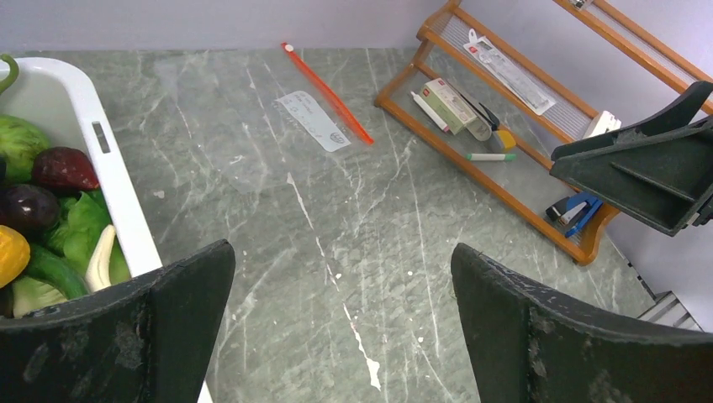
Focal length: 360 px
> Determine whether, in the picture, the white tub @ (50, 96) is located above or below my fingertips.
In the picture, the white tub @ (50, 96) is above the fingertips.
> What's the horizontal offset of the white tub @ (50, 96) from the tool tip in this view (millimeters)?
Estimate: 299 millimeters left.
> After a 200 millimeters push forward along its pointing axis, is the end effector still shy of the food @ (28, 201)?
No.
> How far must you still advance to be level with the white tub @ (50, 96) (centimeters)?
Approximately 22.4 centimeters.
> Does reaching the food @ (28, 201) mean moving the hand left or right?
I'm going with left.
